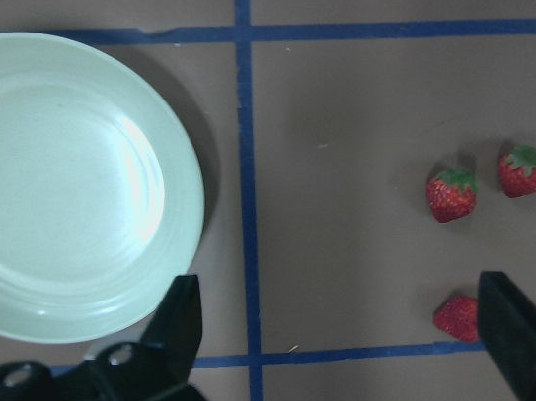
> Determine the physical width of the small red strawberry located at column 451, row 192. Report lengths in centimeters. Leave out the unit.
3.1
